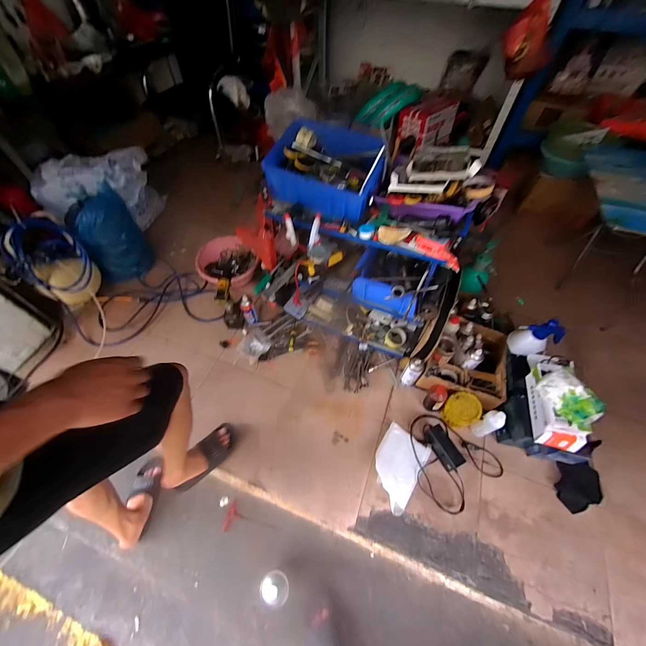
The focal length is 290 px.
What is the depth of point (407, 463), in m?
1.066
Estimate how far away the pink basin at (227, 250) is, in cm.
161.0
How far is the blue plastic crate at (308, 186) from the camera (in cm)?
93.1
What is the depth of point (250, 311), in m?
1.377
